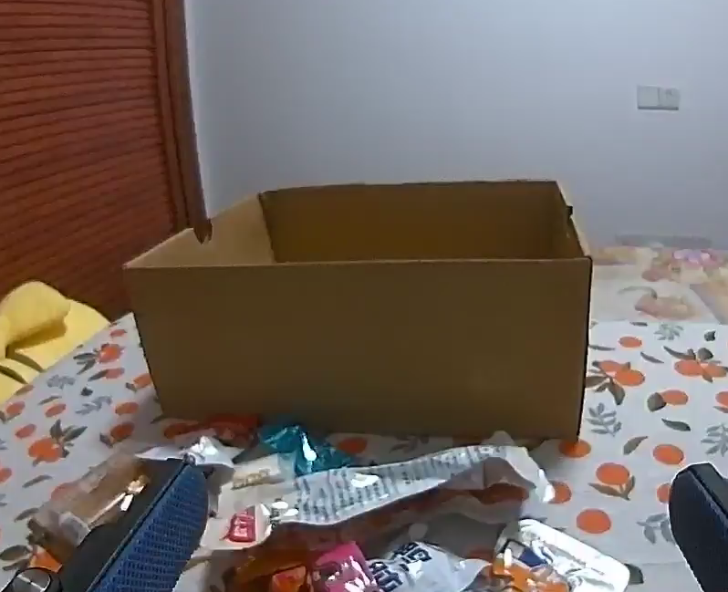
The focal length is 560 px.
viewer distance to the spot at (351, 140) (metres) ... 2.24
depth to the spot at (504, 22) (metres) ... 1.91
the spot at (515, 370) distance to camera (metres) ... 0.32
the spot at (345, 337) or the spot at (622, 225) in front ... spot at (345, 337)
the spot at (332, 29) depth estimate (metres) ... 2.09
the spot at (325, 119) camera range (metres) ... 2.24
